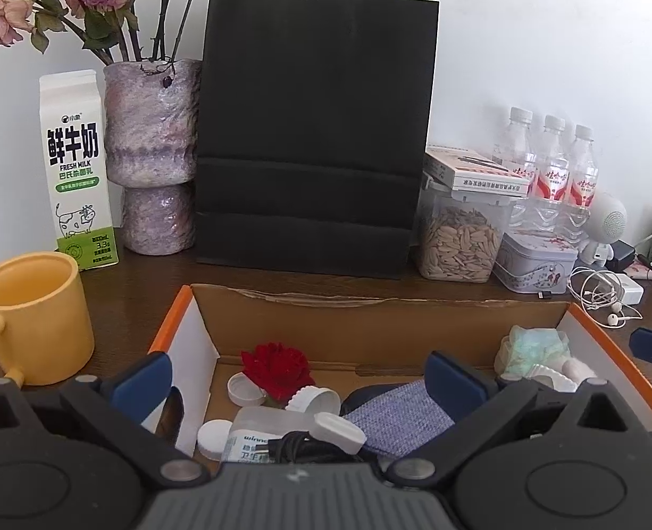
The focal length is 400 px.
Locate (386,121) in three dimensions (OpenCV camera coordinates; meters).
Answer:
(0.067, -0.154, 0.405)

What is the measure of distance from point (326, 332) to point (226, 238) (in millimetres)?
214

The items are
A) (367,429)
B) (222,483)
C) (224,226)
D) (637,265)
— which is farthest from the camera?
(637,265)

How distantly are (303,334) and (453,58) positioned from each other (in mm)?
423

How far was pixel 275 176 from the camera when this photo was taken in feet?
1.421

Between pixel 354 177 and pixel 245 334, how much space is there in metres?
0.223

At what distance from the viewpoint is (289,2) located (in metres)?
0.361

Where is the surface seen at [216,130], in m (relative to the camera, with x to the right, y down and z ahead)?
(-0.120, -0.149, 0.410)

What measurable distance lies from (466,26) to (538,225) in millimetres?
302

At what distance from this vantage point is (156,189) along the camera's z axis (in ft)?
1.433

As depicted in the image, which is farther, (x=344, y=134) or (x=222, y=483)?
(x=344, y=134)

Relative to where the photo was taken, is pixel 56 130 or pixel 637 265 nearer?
pixel 56 130

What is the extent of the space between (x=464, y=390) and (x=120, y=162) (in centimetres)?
43.2

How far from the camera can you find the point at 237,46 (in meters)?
0.374

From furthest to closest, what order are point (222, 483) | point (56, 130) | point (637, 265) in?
point (637, 265) > point (56, 130) > point (222, 483)

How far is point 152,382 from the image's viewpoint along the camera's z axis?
0.115 meters

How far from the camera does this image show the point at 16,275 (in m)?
0.267

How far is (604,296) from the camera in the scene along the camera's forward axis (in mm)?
461

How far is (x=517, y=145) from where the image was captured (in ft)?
1.621

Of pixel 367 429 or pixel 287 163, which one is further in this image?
pixel 287 163

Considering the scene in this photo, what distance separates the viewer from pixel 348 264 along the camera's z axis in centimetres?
47.3

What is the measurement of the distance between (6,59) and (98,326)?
0.516 metres

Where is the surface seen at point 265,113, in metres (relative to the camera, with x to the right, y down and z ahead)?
(-0.065, -0.165, 0.405)
